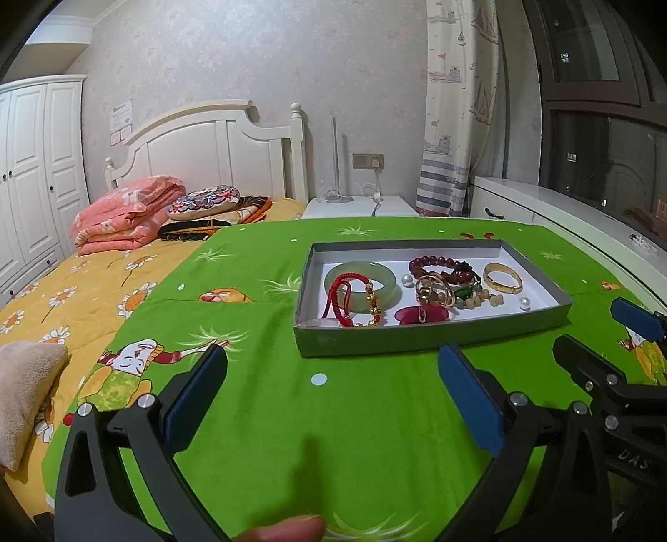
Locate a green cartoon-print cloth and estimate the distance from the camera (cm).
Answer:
[359,421], 15.4 cm

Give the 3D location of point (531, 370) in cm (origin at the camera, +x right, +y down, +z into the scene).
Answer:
(17.5, 8.4, 16.4)

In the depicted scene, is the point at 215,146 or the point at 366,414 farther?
the point at 215,146

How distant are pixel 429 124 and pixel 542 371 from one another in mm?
1205

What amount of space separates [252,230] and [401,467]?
480 mm

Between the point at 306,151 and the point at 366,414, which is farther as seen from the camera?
the point at 306,151

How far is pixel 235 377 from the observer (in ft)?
0.617

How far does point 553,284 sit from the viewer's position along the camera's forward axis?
0.220 meters

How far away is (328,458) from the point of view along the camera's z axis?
13.1 cm

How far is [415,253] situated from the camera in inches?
13.42

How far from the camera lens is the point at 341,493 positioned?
0.356 feet

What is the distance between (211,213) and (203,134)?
642mm

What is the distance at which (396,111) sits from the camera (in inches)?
46.84

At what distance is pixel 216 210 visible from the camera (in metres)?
1.027

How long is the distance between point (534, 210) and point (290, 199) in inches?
46.58

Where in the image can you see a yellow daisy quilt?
(84, 288)

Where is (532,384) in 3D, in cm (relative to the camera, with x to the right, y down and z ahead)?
(16.6, 9.1, 15.2)

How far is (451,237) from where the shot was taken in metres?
0.429

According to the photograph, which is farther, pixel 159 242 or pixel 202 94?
pixel 202 94
